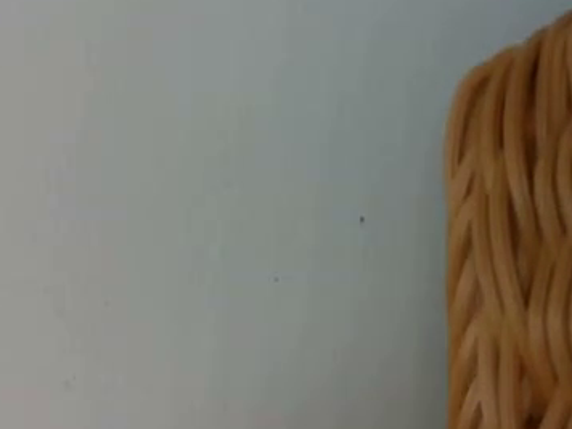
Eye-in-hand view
### Tell me how far into the scene point [296, 167] sits, measured from the camera. Answer in inches.
approximately 9.0 in

### Tell me how far into the scene point [405, 158] sits, measured from the camera. Answer in inches.
approximately 9.8 in

### Tell me how far into the scene point [156, 81] sits, measured from the camera. Answer in inches.
approximately 8.2 in

### Tell me how far into the scene point [405, 222] sits, measured from the camera. Answer in inches.
approximately 9.7 in

